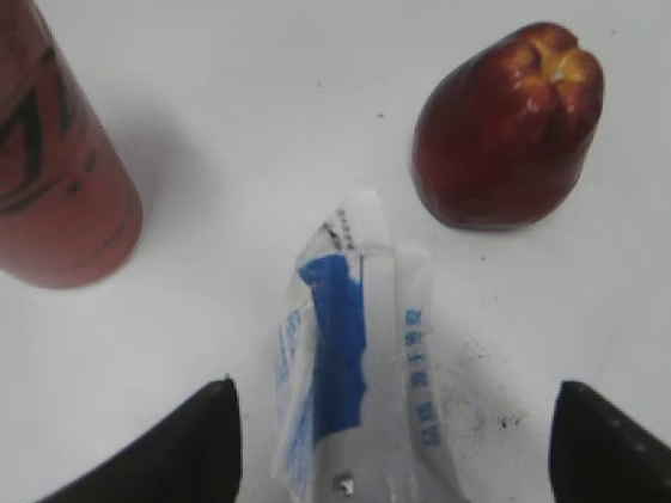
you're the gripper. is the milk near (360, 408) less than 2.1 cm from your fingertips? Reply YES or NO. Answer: YES
